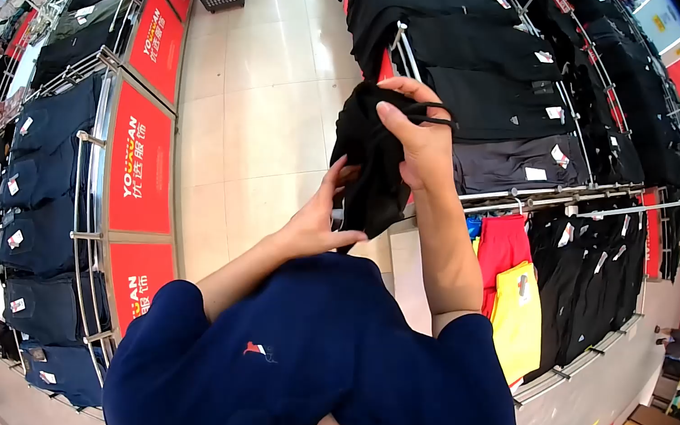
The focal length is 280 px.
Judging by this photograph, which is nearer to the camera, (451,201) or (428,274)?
(451,201)

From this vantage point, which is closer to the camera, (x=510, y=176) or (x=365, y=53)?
(x=510, y=176)

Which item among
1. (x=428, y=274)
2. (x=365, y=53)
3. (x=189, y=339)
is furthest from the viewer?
(x=365, y=53)

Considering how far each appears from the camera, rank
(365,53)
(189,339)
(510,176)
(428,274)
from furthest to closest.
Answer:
(365,53), (510,176), (428,274), (189,339)

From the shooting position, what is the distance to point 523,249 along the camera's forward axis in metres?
0.675

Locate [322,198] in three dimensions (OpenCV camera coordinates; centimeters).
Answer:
(-2.4, -1.9, 37.8)

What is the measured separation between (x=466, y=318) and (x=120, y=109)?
1.313 meters

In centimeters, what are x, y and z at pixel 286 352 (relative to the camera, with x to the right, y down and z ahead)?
(-5.1, 14.0, 24.8)

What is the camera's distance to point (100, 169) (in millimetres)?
737

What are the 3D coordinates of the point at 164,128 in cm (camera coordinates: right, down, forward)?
(-91.5, -46.6, 122.1)

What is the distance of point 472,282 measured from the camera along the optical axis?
0.358 metres

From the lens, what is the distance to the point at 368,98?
274mm

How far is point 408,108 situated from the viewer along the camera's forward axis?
263mm

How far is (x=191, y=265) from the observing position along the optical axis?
1387 millimetres

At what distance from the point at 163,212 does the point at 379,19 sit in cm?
130.4

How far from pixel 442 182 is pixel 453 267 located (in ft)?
0.410

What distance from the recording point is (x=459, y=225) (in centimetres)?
32.4

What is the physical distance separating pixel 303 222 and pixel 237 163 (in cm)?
121.4

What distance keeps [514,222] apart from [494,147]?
0.286 m

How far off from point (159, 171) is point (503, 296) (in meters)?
1.551

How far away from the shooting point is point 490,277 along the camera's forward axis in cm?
67.9

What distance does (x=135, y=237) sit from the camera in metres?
0.936

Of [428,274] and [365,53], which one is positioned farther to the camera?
[365,53]
